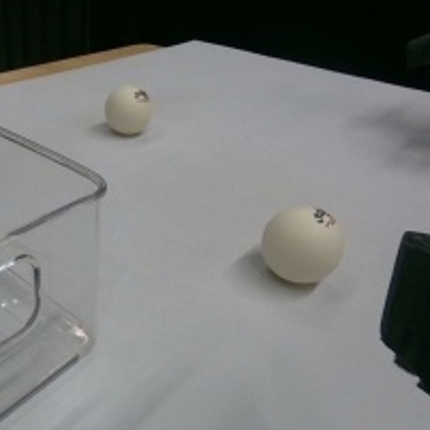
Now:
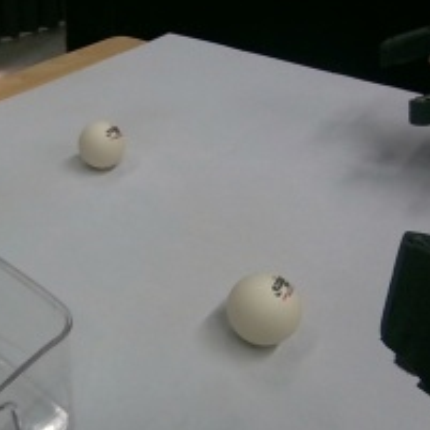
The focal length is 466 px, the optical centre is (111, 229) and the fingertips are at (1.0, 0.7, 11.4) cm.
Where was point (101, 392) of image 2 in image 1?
[124, 318]
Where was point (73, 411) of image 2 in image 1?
[94, 331]
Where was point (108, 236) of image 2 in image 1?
[134, 188]
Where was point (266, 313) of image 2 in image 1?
[307, 242]
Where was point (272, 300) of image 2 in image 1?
[314, 227]
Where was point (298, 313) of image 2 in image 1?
[341, 246]
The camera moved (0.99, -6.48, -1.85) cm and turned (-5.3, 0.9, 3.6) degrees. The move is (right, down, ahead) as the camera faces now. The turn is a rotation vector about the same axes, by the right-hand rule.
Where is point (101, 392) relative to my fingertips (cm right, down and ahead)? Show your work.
Same point in image 1: (124, 318)
Lens distortion: small
Corrected for the turn = (124, 318) rotated by (5.3, -0.9, -3.6) degrees = (121, 273)
Disparity in y = 273 - 392 = -119 px
Pixels from centre = 273 - 229 = 44 px
Depth = (focal length * move down - pixels from centre * move ahead) / disparity = (466 * (-6.48) - 44 * (-1.85)) / (-119) = (-3019.68 - (-81.4)) / (-119) = -2938.28 / (-119) = 24.7 cm
Right of the camera = (x - centre x) * depth / focal length = (101 - 111) * 24.7 / 466 = -0.5 cm
Down from the camera = (y - centre y) * depth / focal length = (392 - 229) * 24.7 / 466 = 8.6 cm
Offset = (right, down, depth) - fingertips = (-0.5, 8.6, 24.7) - (1.0, 0.7, 11.4) = (-1.5, 7.9, 13.3) cm
Between the fingers? no
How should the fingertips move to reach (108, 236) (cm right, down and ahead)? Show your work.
Same point in image 1: (134, 188)
Lens distortion: small
Corrected for the turn = (134, 188) rotated by (5.3, -0.9, -3.6) degrees = (123, 143)
Disparity in y = 143 - 236 = -93 px
Pixels from centre = 143 - 229 = -86 px
Depth = (focal length * move down - pixels from centre * move ahead) / disparity = (466 * (-6.48) - (-86) * (-1.85)) / (-93) = (-3019.68 - 159.1) / (-93) = -3178.78 / (-93) = 34.2 cm
Right of the camera = (x - centre x) * depth / focal length = (108 - 111) * 34.2 / 466 = -0.2 cm
Down from the camera = (y - centre y) * depth / focal length = (236 - 229) * 34.2 / 466 = 0.5 cm
Offset = (right, down, depth) - fingertips = (-0.2, 0.5, 34.2) - (1.0, 0.7, 11.4) = (-1.2, -0.2, 22.8) cm
Between the fingers? no
